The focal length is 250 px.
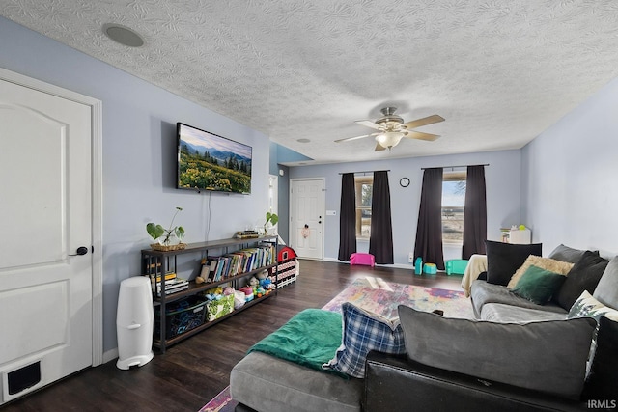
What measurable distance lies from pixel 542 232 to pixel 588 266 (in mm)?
1960

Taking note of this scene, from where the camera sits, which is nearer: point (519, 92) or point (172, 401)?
point (172, 401)

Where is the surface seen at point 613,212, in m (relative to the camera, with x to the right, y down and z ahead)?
(2.59, 0.06, 2.16)

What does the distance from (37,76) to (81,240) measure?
119cm

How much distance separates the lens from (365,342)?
1.09 meters

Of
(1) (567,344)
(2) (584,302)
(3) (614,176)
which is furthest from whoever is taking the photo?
(3) (614,176)

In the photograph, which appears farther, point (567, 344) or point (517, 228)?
point (517, 228)

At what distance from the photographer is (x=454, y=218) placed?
532 centimetres

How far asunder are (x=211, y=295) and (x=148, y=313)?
751mm

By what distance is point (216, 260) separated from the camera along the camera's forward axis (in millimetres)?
2850

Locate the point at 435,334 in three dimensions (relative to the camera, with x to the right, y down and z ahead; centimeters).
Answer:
(47, 47, 94)

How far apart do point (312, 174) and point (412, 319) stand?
570cm

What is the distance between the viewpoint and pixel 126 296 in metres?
2.02

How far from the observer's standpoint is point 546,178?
11.6 ft

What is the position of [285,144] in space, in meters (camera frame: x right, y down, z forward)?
(-0.42, -1.11, 4.54)

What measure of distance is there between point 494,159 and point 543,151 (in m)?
1.24

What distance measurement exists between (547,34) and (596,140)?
1.51 metres

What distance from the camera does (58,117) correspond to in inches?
72.1

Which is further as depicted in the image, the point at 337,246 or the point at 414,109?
the point at 337,246

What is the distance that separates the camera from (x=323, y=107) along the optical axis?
9.43 feet

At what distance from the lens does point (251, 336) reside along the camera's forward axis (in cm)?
252

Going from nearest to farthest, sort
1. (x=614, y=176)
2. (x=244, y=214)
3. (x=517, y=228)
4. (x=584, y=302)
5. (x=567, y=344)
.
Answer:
(x=567, y=344)
(x=584, y=302)
(x=614, y=176)
(x=244, y=214)
(x=517, y=228)

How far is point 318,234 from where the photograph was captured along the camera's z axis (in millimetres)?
6453
